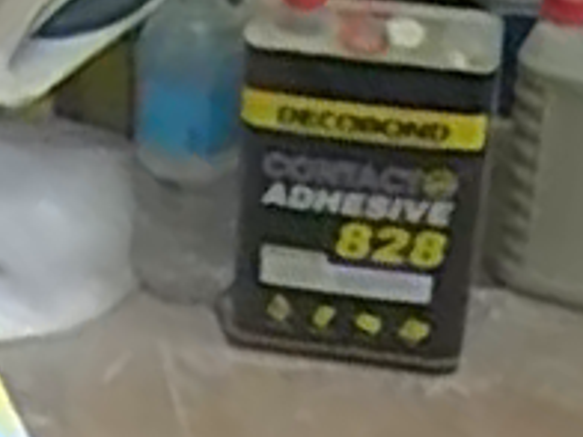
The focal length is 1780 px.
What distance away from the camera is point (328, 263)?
1187 mm

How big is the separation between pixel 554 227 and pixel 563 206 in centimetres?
1.9

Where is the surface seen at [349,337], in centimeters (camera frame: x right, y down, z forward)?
(4.0, 8.2, 123.1)

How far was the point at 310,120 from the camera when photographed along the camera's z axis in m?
1.131

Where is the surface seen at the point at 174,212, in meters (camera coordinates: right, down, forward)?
(-0.083, -0.004, 1.259)

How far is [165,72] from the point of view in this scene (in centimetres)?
122.9

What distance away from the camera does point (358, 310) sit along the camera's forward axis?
1210 millimetres

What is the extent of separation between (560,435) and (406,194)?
19.1cm

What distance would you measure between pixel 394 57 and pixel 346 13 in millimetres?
51

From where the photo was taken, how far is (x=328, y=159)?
1.139 meters

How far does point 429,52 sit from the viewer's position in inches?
44.23

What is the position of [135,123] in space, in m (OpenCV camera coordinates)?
(-0.111, -0.068, 1.269)

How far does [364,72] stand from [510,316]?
0.860 feet

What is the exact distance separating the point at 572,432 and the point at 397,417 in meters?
0.118

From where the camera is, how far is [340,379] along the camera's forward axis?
1256 millimetres

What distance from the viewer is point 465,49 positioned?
43.72 inches

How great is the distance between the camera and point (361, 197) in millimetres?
1155

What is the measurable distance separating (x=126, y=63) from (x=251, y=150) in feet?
0.461
